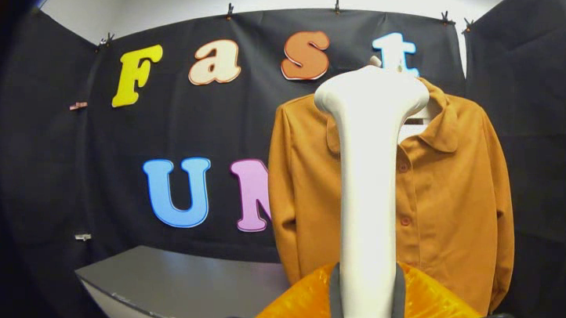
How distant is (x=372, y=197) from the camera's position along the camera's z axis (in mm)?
123

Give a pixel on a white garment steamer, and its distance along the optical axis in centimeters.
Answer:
(368,189), 12.5 centimeters

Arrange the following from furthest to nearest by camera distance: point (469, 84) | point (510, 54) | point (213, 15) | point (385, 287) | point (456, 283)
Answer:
point (213, 15), point (469, 84), point (510, 54), point (456, 283), point (385, 287)

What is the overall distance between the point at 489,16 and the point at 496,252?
118.3cm

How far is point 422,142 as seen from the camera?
0.37m

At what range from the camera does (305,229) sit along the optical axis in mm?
395

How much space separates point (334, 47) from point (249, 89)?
41.0 centimetres

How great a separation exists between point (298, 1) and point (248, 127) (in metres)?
0.75

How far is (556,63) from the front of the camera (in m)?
0.38

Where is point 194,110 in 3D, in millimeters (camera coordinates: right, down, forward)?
(-379, -219, 1001)

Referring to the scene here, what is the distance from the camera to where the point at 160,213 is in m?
0.98

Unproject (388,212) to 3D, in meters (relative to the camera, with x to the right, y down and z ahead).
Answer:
(0.052, 0.032, 0.121)

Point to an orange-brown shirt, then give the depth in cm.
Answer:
(450, 197), 34.8 cm

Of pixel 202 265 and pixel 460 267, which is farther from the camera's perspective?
pixel 202 265

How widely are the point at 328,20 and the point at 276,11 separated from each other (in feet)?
0.83

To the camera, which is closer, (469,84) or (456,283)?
(456,283)

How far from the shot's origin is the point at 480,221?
33.0cm

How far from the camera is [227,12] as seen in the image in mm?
1045

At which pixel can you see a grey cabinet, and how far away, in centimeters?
(175, 291), 43.2 centimeters

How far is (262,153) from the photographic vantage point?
98.1 cm
